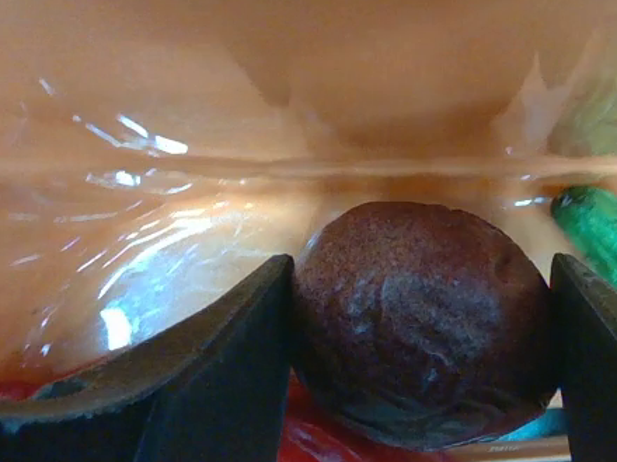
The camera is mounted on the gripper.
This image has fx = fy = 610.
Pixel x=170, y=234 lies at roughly 17.0 cm from the camera.
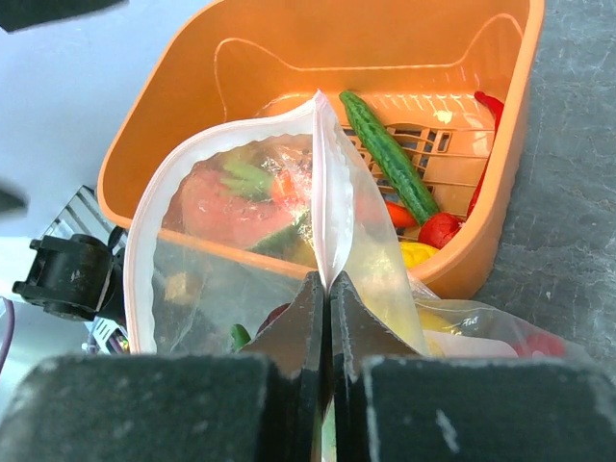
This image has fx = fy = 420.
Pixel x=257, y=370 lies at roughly 3.5 cm from the camera.
